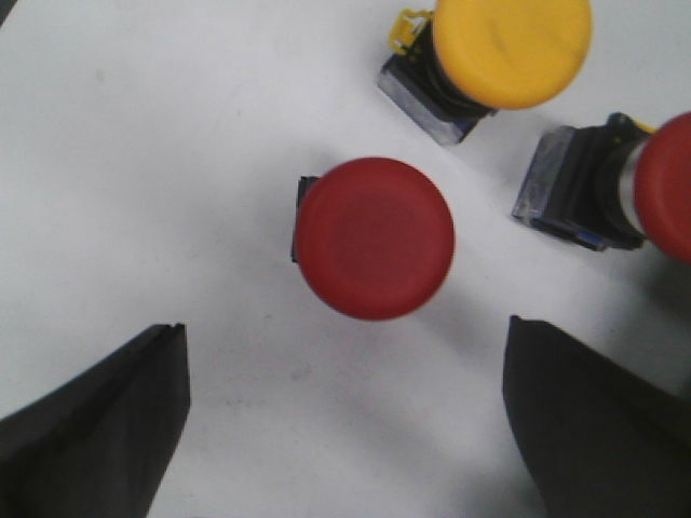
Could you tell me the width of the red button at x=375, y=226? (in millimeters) 38 mm
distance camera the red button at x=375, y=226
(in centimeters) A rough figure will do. 12 cm
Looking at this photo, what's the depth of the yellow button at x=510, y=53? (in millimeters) 125 mm
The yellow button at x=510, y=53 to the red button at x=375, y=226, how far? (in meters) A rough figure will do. 0.05 m
